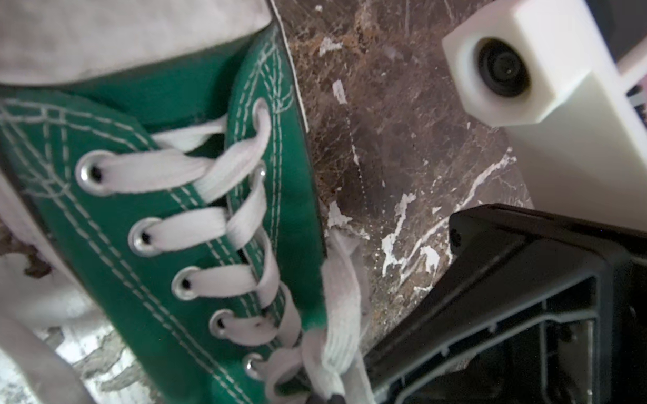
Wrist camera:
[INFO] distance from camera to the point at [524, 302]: 10.0 centimetres
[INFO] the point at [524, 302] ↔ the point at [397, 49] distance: 13.8 centimetres
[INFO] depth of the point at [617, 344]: 10.3 centimetres
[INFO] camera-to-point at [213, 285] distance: 9.8 centimetres
